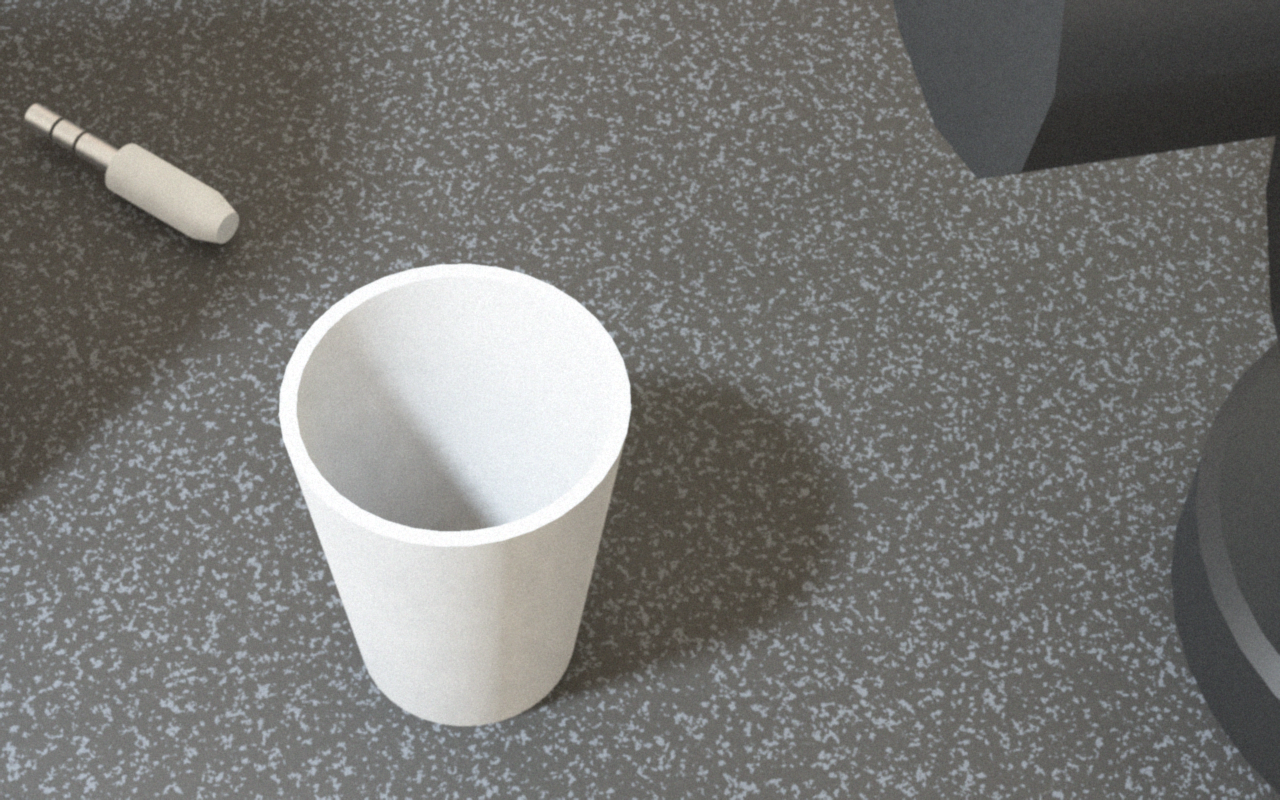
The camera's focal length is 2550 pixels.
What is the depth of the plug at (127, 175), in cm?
60.0
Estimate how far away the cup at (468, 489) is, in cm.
48.8
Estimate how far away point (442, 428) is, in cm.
53.1
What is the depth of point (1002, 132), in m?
0.405
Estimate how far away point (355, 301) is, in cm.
49.5
